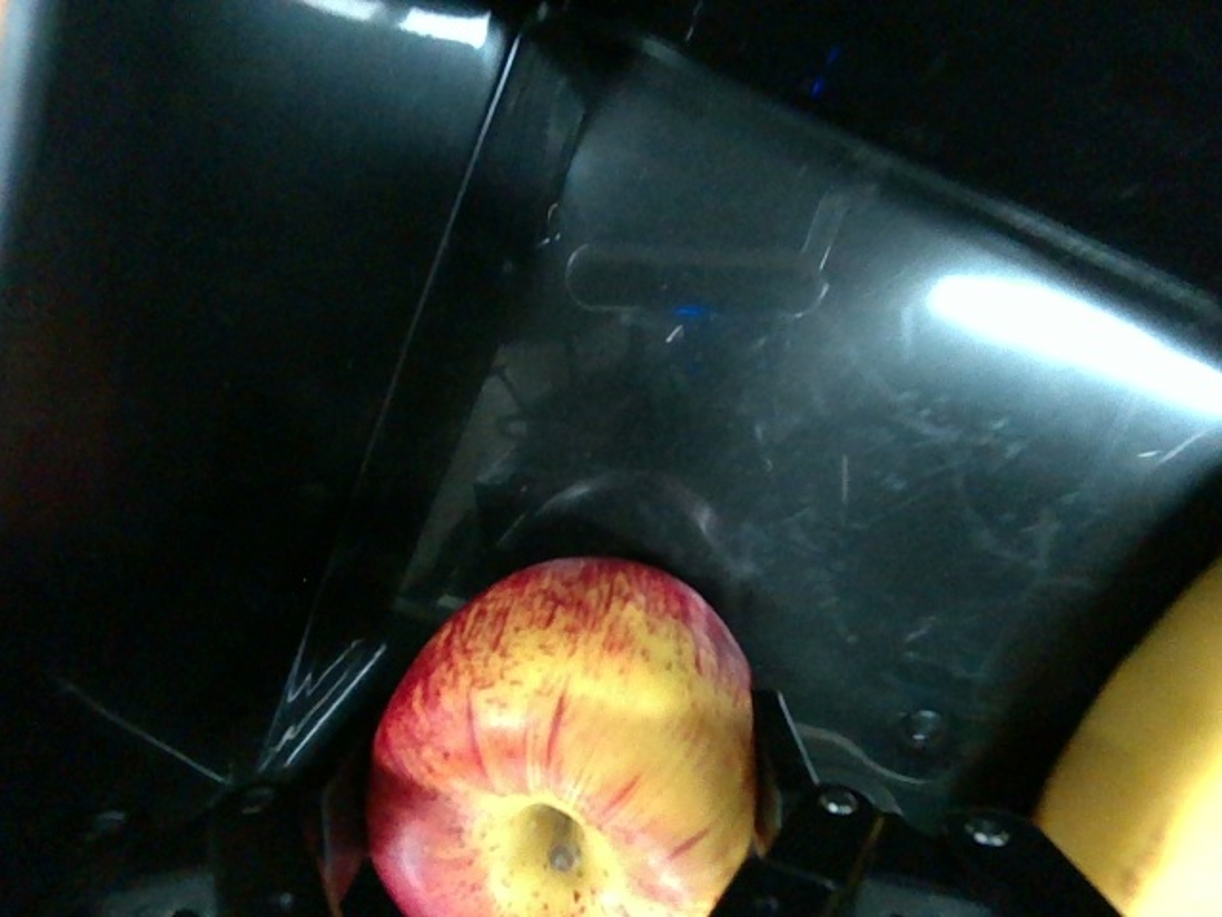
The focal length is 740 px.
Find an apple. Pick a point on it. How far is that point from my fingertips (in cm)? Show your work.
Where the fingertips would meet: pixel (570, 746), depth ~ 16.4 cm
Apple: pixel (562, 772), depth ~ 11.9 cm
Ahead = object depth - fingertip depth = 11.9 - 16.4 = -4.5 cm
Right of the fingertips ~ 0.1 cm
Down from the fingertips ~ -1.3 cm
Distance = sqrt(ahead**2 + right**2 + down**2) = sqrt((-4.5)**2 + 0.1**2 + (-1.3)**2) = 4.7 cm
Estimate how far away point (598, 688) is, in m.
0.12
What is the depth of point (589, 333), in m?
0.17
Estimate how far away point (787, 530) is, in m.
0.17
